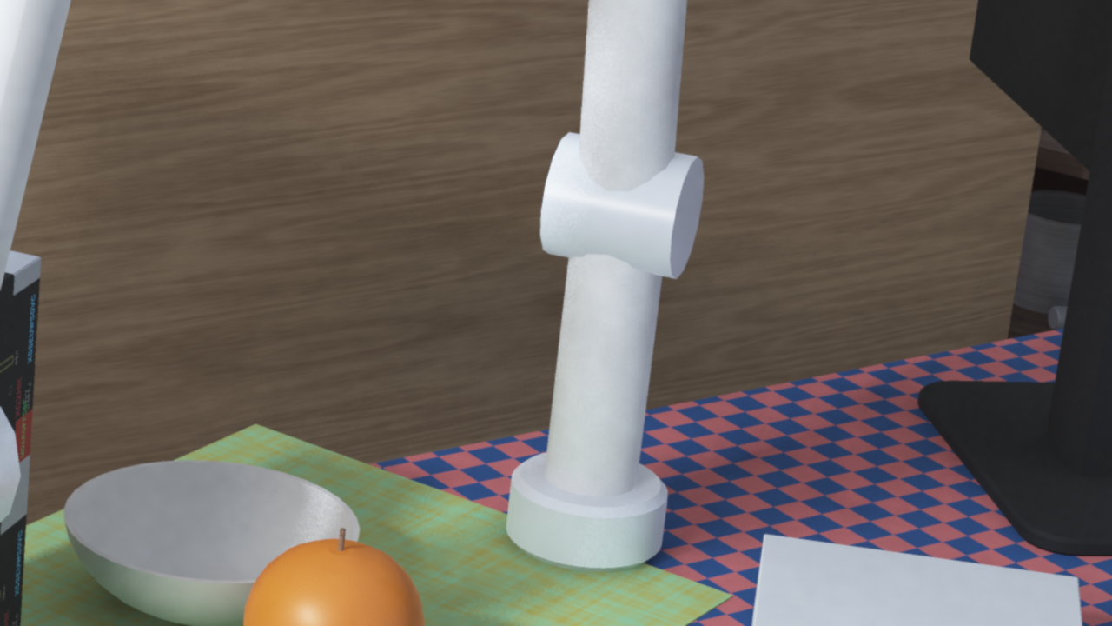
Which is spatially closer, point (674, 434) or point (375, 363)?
point (674, 434)

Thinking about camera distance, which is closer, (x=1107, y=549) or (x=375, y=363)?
(x=1107, y=549)

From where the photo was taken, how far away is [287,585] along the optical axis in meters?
1.511

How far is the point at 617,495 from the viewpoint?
1.715 meters

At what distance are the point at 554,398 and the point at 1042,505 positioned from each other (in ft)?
0.946

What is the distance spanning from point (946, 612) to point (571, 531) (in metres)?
0.200

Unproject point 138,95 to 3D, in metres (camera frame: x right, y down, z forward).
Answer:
(-0.248, -0.129, 2.050)

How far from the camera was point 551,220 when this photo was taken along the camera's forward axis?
1.663 meters

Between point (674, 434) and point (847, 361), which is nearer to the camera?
point (674, 434)

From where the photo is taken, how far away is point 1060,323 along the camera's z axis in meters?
2.710

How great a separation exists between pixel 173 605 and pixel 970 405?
56.5cm

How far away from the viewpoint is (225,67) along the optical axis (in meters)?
2.082

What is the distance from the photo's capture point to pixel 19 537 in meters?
1.545

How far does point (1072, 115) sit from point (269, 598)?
2.162 feet

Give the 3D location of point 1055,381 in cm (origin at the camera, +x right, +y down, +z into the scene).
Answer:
(27.6, 3.8, 190.8)

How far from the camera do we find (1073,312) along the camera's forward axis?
1.886m

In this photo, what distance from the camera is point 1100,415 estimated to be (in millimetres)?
1860
